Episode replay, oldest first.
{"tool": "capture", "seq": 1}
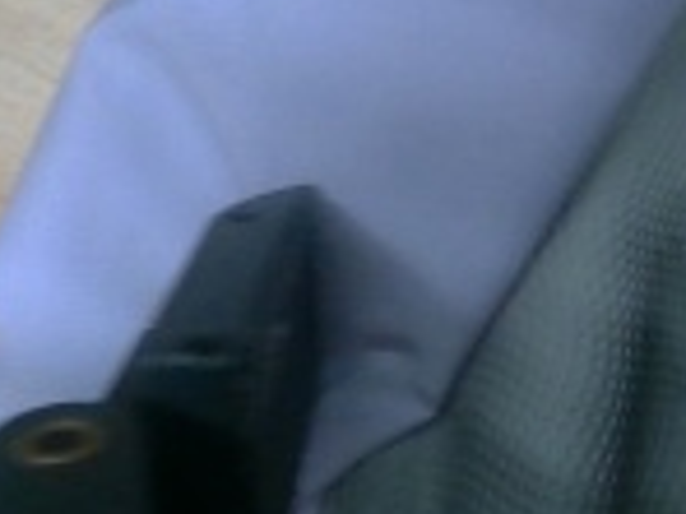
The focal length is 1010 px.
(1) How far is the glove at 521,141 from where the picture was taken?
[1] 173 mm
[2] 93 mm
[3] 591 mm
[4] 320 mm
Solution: 2
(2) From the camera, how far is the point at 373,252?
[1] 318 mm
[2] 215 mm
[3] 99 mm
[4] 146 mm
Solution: 3
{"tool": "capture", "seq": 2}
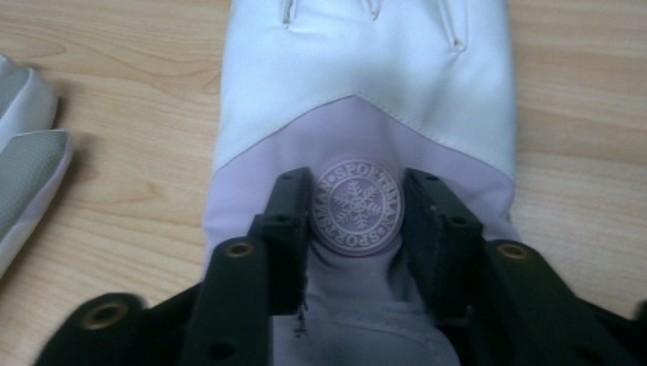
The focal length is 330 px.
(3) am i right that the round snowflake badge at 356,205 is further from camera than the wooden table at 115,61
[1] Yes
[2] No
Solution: 2
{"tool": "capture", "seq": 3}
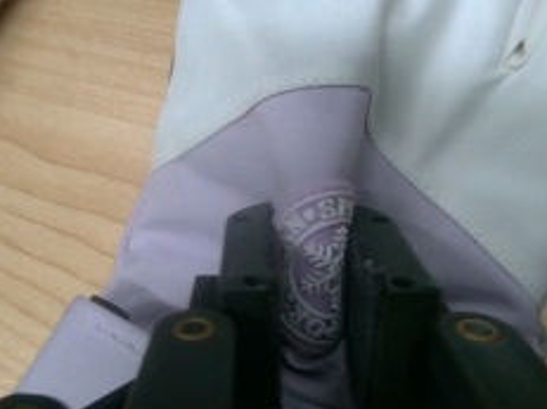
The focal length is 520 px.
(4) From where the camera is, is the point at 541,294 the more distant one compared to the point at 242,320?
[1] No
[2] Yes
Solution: 2
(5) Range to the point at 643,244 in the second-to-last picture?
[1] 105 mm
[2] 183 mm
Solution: 1
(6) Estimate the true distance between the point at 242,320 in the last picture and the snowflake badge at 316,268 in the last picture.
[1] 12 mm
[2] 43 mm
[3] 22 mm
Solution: 3
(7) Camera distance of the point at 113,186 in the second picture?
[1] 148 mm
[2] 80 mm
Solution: 1
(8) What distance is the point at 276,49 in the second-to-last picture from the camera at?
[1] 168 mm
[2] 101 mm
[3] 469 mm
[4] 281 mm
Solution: 2
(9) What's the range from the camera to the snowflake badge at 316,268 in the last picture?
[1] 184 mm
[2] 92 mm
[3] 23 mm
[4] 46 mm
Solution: 2
